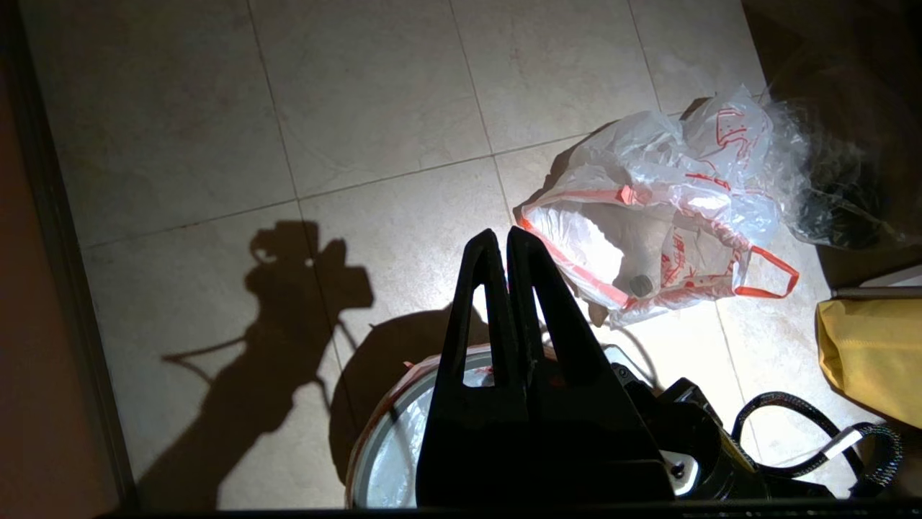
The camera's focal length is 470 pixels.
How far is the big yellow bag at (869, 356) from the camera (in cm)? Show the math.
Real size: about 15.3 cm
Endpoints: (869, 300), (869, 406)
Apparent size = 406 - 300 = 106 px
Distance = focal length * real size / apparent size = 470 * 15.3 / 106 = 67.8 cm
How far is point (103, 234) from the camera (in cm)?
67.3
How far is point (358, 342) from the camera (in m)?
0.686
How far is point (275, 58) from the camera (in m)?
0.706
